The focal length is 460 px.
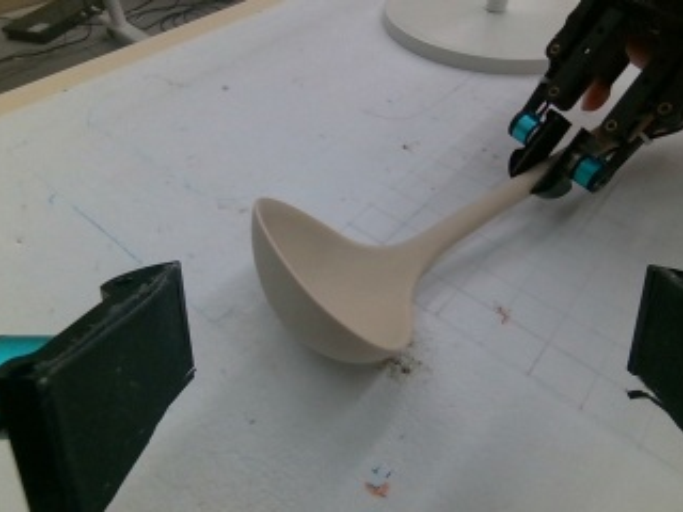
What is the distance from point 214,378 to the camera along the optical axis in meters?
0.200

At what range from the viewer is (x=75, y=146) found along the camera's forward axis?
1.034 feet

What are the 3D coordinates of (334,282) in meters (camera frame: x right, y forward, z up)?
(-0.003, 0.207, -0.012)

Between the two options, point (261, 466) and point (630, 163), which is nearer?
point (261, 466)

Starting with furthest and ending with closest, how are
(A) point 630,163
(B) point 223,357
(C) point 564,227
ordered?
(A) point 630,163 → (C) point 564,227 → (B) point 223,357

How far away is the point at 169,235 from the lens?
25.7 centimetres

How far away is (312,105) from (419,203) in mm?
127

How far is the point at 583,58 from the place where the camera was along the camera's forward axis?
0.753 ft

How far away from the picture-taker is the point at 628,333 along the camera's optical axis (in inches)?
8.15

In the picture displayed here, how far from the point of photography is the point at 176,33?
0.429 meters

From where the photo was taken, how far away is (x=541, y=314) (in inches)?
8.48

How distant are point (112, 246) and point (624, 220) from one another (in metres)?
0.284

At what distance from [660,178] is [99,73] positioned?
0.420 metres

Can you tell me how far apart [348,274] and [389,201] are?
0.074 m

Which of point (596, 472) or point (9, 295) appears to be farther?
point (9, 295)

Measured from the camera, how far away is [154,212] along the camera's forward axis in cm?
27.0

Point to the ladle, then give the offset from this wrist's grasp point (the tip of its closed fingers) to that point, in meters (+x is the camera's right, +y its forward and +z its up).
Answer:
(359, 278), offset (-0.006, 0.101, -0.003)

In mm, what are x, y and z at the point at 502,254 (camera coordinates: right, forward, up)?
(85, 241, 1)
